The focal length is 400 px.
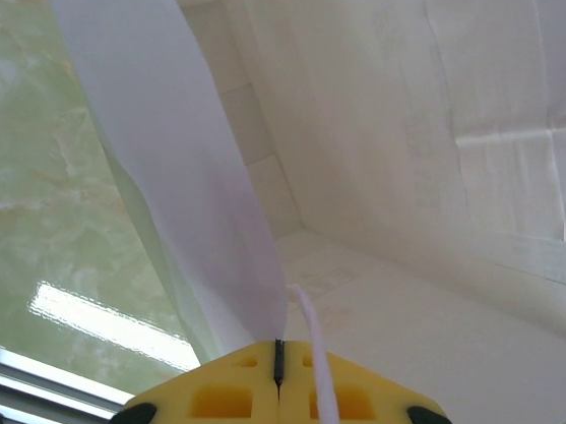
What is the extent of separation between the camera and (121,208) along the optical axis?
319mm

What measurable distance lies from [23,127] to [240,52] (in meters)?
0.178

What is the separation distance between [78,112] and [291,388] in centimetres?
30.1

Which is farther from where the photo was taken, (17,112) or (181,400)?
(17,112)

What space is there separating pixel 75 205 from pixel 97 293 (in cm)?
7.3

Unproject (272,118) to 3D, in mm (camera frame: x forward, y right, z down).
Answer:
(339, -9, -79)

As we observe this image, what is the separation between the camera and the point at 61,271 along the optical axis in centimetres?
31.2

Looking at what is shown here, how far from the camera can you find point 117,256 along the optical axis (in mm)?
323

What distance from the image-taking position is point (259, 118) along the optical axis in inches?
13.71

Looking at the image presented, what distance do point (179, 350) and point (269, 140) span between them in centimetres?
20.0

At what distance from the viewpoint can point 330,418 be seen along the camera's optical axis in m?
0.059

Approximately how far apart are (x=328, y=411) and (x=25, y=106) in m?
0.322

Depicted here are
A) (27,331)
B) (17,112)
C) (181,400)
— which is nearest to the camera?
(181,400)

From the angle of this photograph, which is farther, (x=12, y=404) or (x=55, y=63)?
(x=12, y=404)

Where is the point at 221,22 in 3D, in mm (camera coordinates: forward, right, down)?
(329, -51, -157)

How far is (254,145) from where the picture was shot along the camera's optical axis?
350 mm

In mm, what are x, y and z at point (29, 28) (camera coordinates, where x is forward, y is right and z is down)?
(286, -185, -133)

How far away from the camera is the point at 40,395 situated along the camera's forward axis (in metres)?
0.319

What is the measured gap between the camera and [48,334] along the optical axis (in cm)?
31.4

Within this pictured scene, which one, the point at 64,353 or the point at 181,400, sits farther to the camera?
the point at 64,353

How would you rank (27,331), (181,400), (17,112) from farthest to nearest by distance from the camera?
(27,331) → (17,112) → (181,400)

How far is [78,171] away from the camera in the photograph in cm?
30.7

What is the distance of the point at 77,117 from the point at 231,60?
13.1 cm
